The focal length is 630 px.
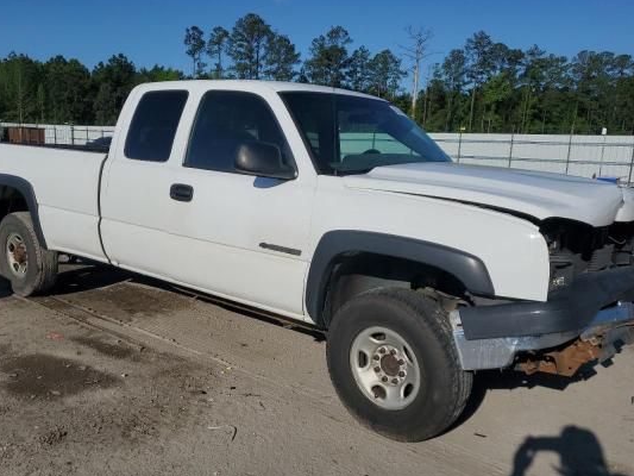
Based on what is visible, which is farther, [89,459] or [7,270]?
[7,270]

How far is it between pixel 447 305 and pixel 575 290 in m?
0.69

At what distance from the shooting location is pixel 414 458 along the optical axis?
11.3 feet

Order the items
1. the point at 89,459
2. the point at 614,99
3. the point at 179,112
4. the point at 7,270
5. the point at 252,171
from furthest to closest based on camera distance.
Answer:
the point at 614,99 > the point at 7,270 > the point at 179,112 > the point at 252,171 > the point at 89,459

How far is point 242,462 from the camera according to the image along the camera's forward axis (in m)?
3.32

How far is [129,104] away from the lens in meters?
5.25

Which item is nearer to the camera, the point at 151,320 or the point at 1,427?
the point at 1,427

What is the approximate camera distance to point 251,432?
11.9 feet

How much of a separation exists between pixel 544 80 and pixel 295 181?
2947 inches

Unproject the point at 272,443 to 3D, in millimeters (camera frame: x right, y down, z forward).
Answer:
(-250, 1164, 3538)

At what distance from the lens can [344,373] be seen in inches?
147

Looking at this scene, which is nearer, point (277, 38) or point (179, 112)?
point (179, 112)

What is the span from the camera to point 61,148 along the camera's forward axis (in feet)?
19.9

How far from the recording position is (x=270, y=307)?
4.23m

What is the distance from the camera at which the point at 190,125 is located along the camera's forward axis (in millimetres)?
4669

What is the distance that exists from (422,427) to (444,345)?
513 millimetres

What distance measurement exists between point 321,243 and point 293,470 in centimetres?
130

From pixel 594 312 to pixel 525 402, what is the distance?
118 cm

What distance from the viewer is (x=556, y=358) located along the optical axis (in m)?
3.44

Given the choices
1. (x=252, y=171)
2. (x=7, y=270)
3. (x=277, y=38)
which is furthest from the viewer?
(x=277, y=38)

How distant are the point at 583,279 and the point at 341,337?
137 cm

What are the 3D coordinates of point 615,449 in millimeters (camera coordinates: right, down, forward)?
(1722, 1220, 3676)

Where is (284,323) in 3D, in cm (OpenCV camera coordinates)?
(-24, 63, 464)
